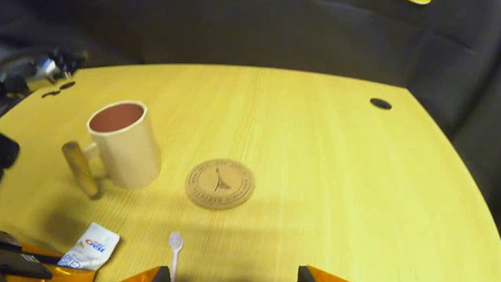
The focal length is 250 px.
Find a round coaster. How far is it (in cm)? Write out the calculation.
Pixel: (219, 181)
Endpoints: (186, 184), (254, 184)
Apparent size = 254 − 186 = 68 px
Actual size ≈ 8.0 cm
Depth = focal length × actual size / apparent size = 250 × 8.0 / 68 = 29.4 cm
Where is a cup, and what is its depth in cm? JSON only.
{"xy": [120, 131], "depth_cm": 24.9}
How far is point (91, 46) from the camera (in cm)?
60.5
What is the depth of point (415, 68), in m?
0.493
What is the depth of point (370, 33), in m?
0.463
